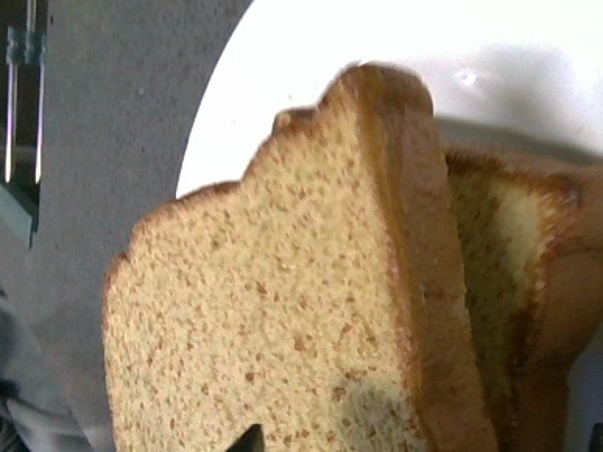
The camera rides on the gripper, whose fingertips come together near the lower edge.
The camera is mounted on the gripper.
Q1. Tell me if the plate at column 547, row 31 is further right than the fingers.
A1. yes

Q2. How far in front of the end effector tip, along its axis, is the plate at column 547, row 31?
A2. 0.053 m from the fingertips.

